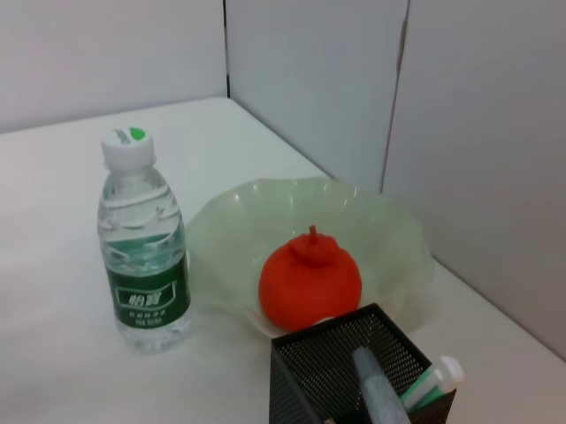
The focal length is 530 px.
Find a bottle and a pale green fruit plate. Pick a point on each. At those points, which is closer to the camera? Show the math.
Bottle: pixel (140, 220), depth ≈ 36.6 cm
Pale green fruit plate: pixel (256, 216), depth ≈ 53.6 cm
Depths: 36.6 < 53.6
Closer to the camera: bottle
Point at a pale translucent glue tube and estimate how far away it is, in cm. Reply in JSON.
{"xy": [443, 375], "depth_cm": 26.8}
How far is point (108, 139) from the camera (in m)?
0.35
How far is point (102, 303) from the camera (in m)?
0.47
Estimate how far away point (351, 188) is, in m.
0.55
